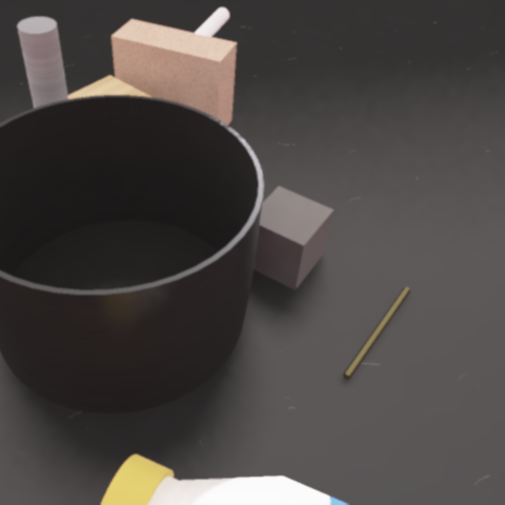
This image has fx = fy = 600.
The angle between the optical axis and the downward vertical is 45°.
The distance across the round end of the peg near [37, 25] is 1.9 cm.
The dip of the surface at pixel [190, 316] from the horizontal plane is 90°.
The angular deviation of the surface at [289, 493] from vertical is 54°.
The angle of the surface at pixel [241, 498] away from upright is 58°.
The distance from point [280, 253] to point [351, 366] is 6.3 cm.
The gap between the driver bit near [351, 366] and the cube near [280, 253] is 4.3 cm.
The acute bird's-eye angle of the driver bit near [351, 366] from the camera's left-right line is 56°.
